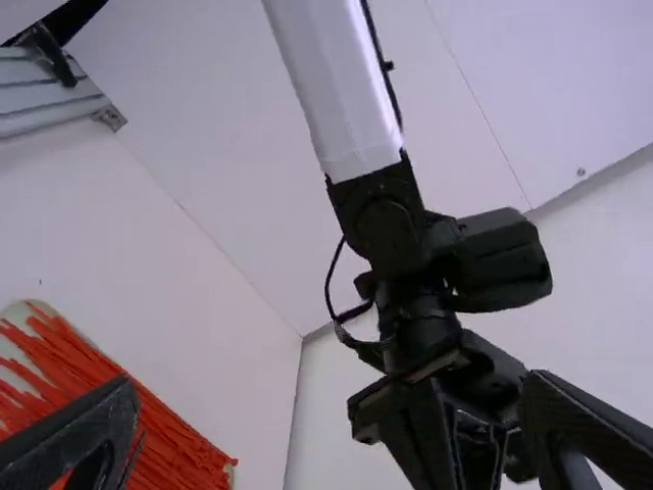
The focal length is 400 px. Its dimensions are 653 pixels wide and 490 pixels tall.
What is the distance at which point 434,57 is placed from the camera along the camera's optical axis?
702mm

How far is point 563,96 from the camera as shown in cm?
73.1

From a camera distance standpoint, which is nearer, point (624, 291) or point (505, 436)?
point (505, 436)

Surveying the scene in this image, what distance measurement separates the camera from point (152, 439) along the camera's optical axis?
0.498 meters

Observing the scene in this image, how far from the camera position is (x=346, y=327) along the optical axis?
959 millimetres

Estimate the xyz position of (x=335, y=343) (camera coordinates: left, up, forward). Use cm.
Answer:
(-1.7, -21.8, 93.4)

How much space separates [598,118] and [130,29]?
869mm

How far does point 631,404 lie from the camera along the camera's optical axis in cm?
51.4

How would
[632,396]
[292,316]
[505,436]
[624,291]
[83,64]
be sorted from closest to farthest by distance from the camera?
[505,436]
[632,396]
[624,291]
[83,64]
[292,316]

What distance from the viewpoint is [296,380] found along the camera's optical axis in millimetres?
880

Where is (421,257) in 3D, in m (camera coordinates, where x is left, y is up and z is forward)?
(-0.063, -0.005, 0.268)

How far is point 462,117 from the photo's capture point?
29.47 inches

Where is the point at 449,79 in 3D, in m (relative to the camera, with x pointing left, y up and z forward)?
(-0.219, 0.308, 0.718)

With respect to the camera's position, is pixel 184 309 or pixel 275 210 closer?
pixel 184 309

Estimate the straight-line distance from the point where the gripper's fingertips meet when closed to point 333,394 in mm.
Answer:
759

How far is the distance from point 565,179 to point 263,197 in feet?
2.016

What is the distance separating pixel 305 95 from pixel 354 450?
617mm

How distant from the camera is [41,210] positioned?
539mm

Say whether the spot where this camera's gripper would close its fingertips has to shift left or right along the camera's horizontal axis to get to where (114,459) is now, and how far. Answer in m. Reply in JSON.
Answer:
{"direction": "left", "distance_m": 0.046}

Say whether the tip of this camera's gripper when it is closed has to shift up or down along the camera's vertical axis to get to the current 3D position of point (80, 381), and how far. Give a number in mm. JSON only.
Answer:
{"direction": "down", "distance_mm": 118}

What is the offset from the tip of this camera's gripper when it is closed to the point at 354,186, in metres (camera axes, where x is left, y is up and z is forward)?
(-0.016, 0.075, 0.161)

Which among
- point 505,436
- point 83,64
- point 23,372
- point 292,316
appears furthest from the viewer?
point 292,316

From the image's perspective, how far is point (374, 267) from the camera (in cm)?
27.4

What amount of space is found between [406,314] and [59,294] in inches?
17.86

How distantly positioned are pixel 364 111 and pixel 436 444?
0.625ft

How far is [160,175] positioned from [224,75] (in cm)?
24.0

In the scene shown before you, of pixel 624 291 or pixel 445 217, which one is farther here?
pixel 624 291
